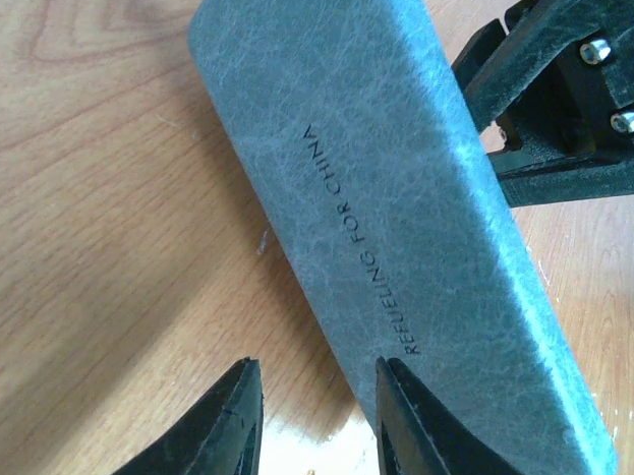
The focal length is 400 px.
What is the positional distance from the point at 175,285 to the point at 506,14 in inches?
6.26

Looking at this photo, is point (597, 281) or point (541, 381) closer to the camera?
point (541, 381)

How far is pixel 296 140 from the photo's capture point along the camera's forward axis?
0.105 m

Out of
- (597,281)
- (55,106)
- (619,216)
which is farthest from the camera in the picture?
(619,216)

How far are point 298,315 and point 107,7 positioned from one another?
121 mm

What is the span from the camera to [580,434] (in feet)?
0.302

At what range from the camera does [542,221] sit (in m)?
0.301

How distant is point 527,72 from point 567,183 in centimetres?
3.5

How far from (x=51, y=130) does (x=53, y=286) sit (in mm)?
43

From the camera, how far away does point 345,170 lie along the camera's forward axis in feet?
0.319

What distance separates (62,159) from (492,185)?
0.369ft

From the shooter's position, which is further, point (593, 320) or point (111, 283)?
point (593, 320)

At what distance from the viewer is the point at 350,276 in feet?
0.371

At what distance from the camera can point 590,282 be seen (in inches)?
13.25

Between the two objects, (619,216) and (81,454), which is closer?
(81,454)

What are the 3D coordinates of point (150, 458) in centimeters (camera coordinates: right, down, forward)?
(-2.3, 3.1, 5.4)

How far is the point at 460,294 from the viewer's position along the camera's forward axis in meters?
0.093

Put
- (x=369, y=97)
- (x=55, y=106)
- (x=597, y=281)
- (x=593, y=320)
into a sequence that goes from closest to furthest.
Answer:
(x=369, y=97) < (x=55, y=106) < (x=593, y=320) < (x=597, y=281)

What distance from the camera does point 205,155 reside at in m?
0.137

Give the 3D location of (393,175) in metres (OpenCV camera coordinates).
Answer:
(0.017, -0.014, 0.091)

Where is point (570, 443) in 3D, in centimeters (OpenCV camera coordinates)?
(6.0, 4.9, 9.3)

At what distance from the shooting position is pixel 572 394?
93 millimetres

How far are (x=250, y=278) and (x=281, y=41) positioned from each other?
77 mm
